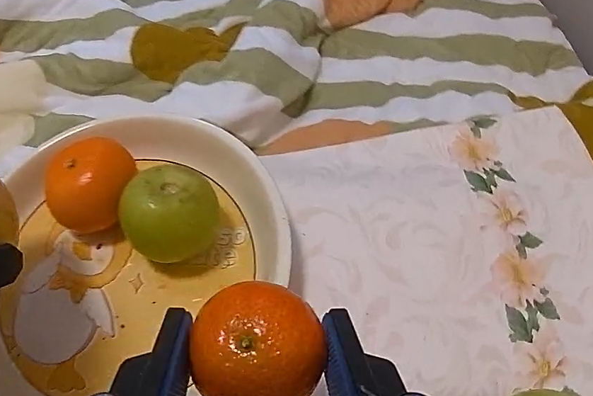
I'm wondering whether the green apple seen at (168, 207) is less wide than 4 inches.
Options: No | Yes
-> Yes
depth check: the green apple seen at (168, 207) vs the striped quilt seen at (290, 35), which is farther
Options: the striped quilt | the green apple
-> the striped quilt
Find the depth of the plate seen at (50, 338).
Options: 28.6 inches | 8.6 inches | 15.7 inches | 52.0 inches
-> 8.6 inches
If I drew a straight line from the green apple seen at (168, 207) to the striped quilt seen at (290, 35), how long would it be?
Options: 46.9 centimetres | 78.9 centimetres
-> 46.9 centimetres
